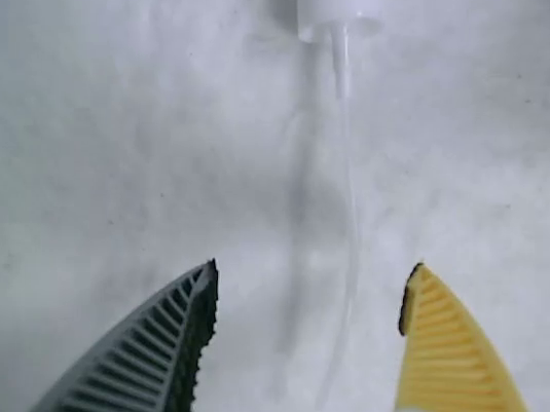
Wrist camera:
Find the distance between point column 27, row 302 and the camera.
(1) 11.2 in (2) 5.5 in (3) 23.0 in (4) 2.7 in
2
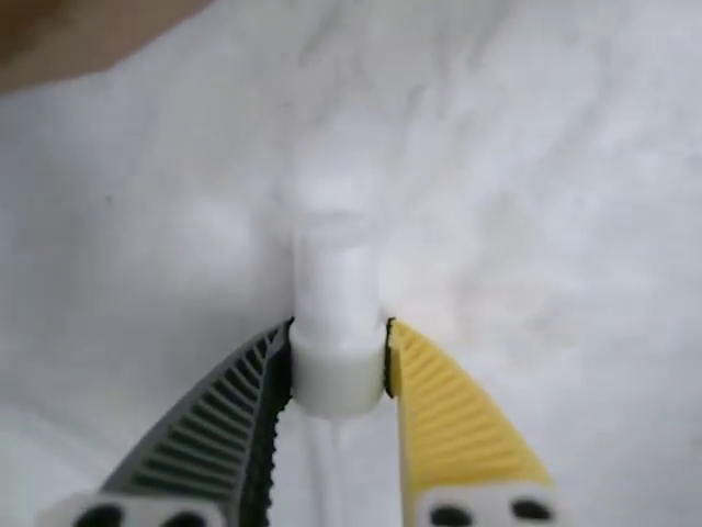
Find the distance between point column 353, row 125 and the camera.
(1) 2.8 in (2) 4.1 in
2
